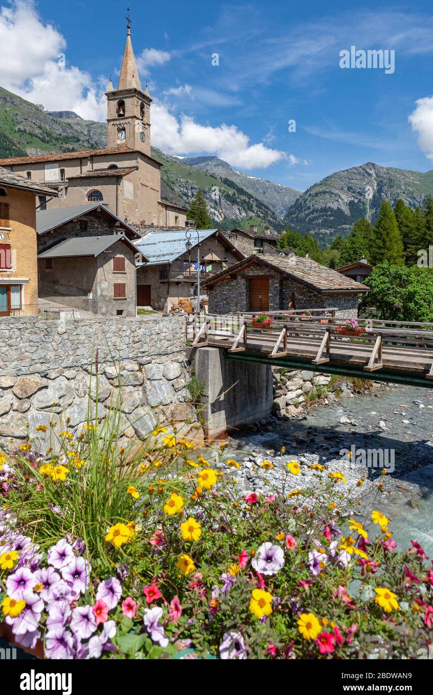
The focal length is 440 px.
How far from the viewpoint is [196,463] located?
351 centimetres

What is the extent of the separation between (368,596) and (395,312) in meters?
27.8

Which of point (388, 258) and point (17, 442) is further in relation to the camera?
point (388, 258)

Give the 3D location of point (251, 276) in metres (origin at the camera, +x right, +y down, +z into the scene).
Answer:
(2.14, -4.42, 27.48)

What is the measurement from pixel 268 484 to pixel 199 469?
98 cm

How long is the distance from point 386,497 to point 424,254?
48158 millimetres

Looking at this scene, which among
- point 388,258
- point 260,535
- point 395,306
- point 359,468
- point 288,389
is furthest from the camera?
point 388,258

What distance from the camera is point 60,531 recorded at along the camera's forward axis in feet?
10.2

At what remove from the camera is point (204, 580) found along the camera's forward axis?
9.37ft

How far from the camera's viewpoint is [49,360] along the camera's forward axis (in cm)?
1413

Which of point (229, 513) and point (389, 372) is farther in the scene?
point (389, 372)

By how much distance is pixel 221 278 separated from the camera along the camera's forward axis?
1132 inches

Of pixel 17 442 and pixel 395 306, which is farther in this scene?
pixel 395 306

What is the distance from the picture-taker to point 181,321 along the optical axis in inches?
730

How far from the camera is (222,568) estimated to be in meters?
2.93

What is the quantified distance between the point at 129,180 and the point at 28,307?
113 feet

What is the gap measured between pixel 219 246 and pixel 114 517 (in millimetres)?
39415

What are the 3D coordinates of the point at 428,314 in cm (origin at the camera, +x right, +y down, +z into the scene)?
(1280, -198, 2676)

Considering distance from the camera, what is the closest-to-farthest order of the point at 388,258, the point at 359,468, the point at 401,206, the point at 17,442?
the point at 17,442 → the point at 359,468 → the point at 388,258 → the point at 401,206

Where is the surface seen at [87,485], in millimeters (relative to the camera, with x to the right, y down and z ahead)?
(-964, 1027, 3290)

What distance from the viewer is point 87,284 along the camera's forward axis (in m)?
26.8

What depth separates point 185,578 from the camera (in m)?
2.92

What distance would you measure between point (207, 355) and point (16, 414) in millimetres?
7512
